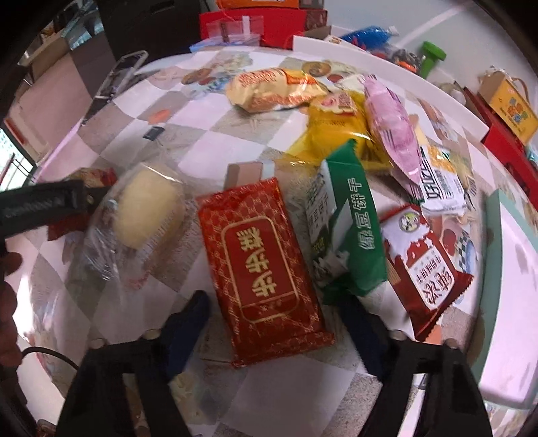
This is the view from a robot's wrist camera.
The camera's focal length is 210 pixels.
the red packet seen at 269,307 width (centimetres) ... 5.3
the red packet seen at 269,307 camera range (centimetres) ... 10.8
